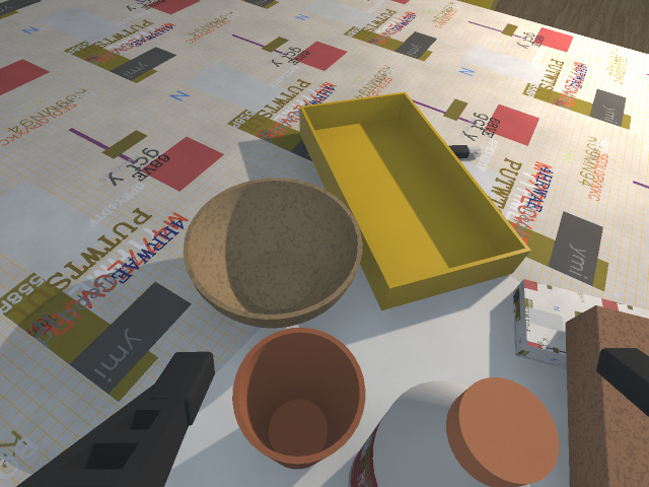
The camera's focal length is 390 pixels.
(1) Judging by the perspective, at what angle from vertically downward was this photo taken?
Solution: approx. 38°
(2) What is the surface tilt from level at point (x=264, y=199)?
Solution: approx. 71°
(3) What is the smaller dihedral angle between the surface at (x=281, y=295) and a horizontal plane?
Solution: approx. 0°
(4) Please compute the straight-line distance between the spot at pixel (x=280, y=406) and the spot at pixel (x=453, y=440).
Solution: approx. 17.7 cm
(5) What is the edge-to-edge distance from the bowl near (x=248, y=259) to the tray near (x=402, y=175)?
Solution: approx. 1.5 cm
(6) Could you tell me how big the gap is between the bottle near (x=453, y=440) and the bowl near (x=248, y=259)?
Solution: approx. 7.9 cm
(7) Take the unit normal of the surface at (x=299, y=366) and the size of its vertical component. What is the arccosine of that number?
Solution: approx. 84°
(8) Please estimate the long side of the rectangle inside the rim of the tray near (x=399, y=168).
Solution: approx. 24.3 cm
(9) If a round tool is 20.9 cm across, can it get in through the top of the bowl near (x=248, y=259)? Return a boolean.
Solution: false
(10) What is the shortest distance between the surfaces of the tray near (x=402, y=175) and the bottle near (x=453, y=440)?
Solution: approx. 9.7 cm
